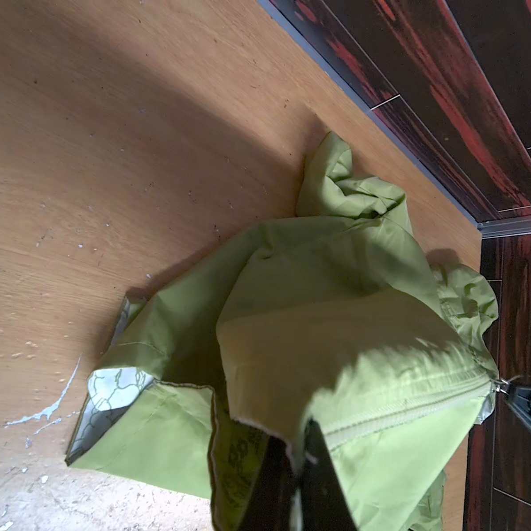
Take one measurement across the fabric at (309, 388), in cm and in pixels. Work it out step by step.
Real size ≈ 27.1 cm
Edges: (178, 279), (428, 488)
Size in pixels = √((428 − 178)² + (488 − 279)²) = 326 px
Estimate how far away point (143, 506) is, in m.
0.260
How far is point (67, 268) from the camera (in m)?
0.234
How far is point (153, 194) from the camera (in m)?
0.277
